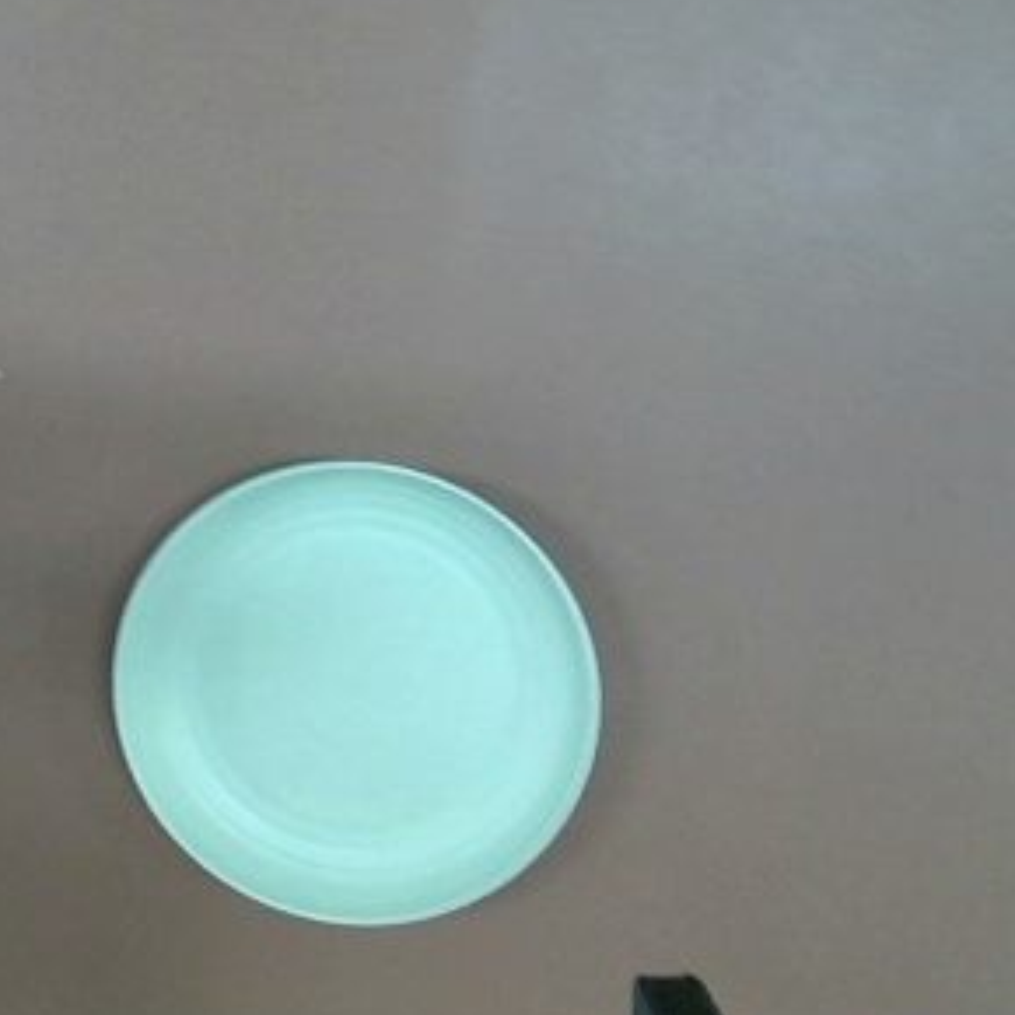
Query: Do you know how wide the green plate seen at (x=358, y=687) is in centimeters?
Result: 22.4
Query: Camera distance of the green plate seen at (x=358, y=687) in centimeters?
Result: 64.4
